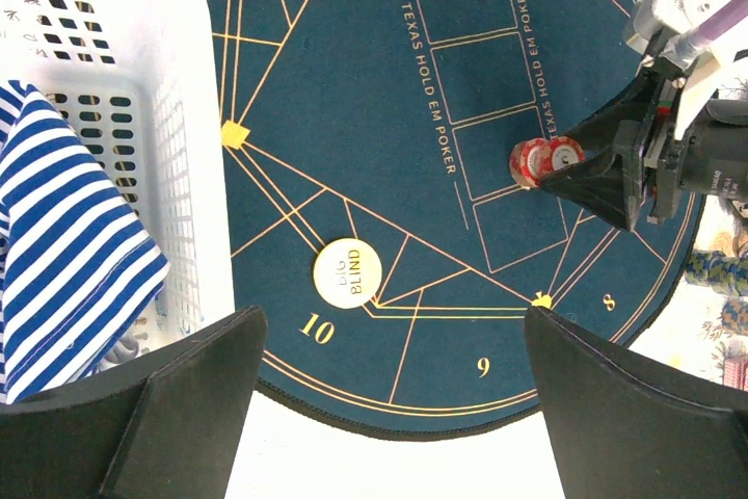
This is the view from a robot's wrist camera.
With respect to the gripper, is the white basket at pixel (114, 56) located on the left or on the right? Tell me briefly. left
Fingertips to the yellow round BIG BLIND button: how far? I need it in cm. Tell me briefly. About 17.8 cm.
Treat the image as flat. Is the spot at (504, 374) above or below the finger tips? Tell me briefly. In the image, the spot at (504, 374) is below the finger tips.
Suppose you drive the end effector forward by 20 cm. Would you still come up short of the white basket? no
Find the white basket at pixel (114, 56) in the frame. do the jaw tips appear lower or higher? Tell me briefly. The jaw tips are lower in the frame.
